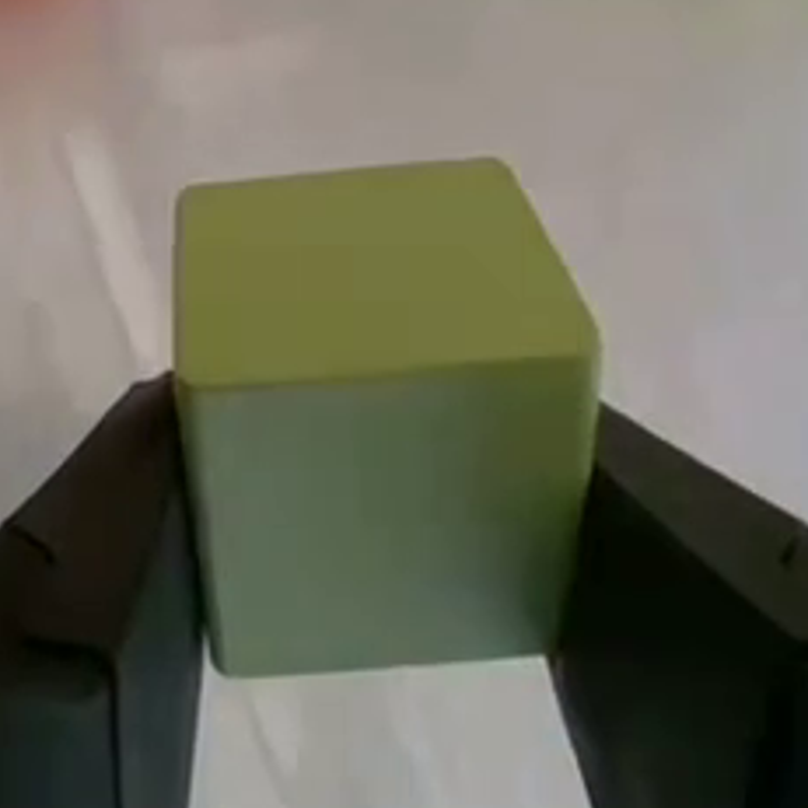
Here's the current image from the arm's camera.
Input: narrower than 0.05 m, the green cube? Write 1 for yes and 0 for no.
Output: 1
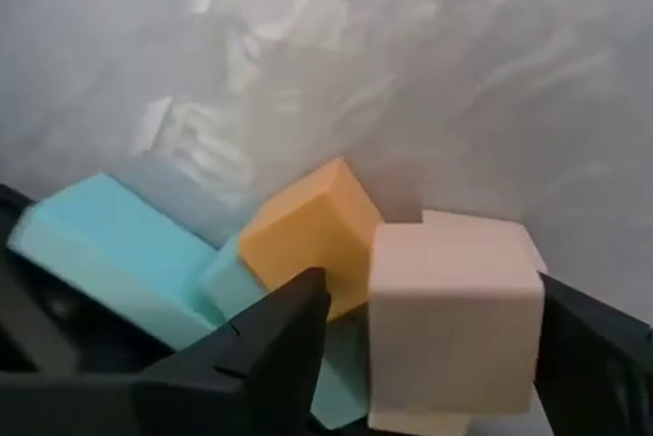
Input: narrower than 0.02 m, the blue block seen at (92,233)? Write 1 for yes and 0 for no.
Output: 0
